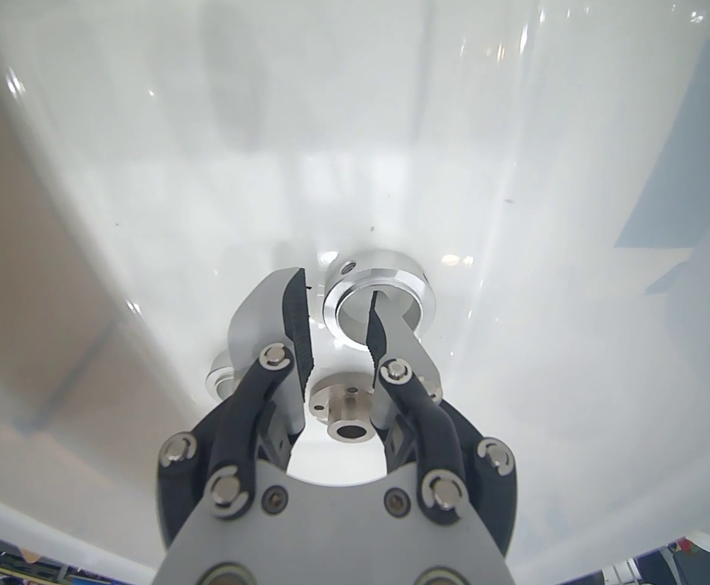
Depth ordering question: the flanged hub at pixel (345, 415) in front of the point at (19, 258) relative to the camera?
no
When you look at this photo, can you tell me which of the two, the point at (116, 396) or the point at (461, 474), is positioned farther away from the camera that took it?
the point at (116, 396)
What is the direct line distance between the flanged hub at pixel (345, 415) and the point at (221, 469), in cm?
~11.3 cm
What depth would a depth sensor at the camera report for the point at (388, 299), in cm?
~12.5 cm
